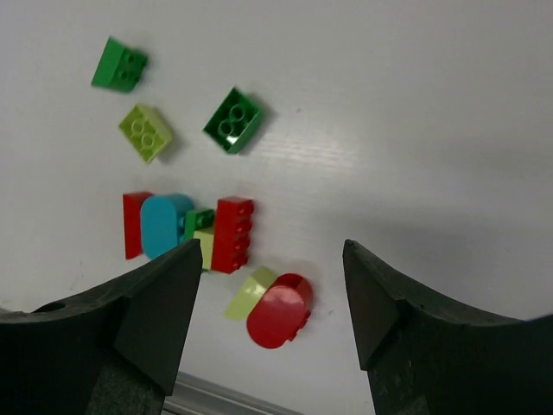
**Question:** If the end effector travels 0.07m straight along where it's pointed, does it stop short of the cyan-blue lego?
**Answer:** yes

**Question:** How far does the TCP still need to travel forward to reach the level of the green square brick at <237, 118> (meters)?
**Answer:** Around 0.160m forward.

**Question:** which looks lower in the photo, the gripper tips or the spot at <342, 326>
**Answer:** The spot at <342, 326> is lower in the photo.

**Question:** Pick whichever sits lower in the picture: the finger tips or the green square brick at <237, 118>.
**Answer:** The finger tips are lower in the picture.

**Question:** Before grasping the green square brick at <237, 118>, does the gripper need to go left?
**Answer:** yes

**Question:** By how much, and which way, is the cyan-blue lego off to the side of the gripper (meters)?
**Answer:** Approximately 0.101m left.

